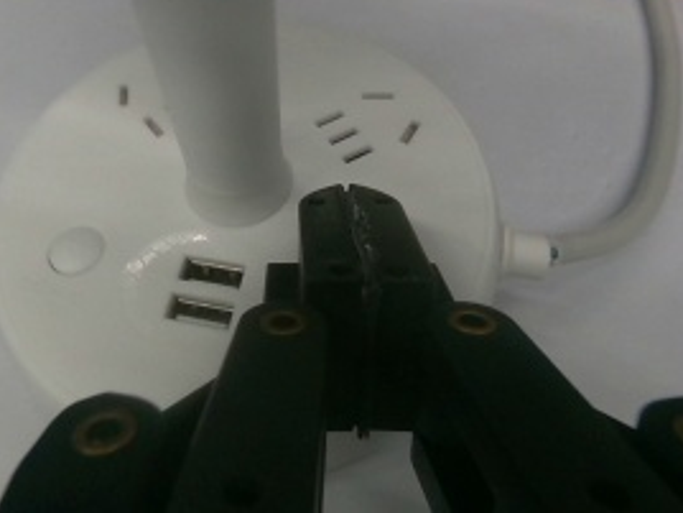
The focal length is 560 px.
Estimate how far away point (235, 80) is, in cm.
9.1
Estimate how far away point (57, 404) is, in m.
0.10
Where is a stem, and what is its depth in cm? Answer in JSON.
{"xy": [197, 42], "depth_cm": 8.4}
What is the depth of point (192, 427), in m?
0.07
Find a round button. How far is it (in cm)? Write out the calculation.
Location: (72, 248)
Opposite edges: (49, 251), (103, 251)
Apparent span = 103 - 49 = 54 px
Actual span ≈ 1.2 cm
Distance from the camera = focal length · actual span / apparent span = 560 · 1.2 / 54 = 12.4 cm
